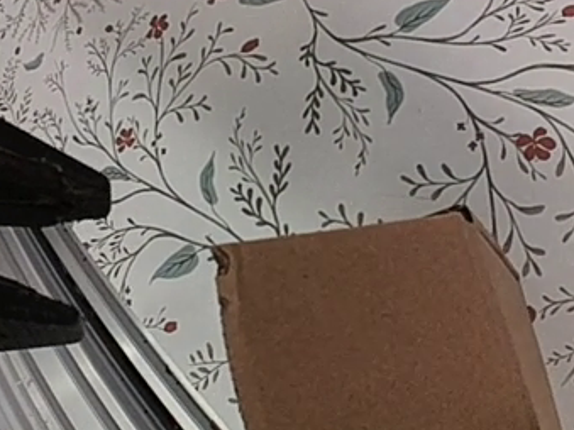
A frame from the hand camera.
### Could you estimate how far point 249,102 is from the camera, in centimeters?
The camera is 29.9 centimeters from point 249,102.

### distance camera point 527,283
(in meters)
0.210 meters, roughly.

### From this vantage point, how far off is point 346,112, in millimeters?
The depth is 269 millimeters.

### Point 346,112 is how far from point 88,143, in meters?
Close to 0.180 meters.

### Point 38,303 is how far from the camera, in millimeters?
Maybe 94 millimeters.

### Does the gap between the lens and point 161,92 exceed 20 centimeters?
yes

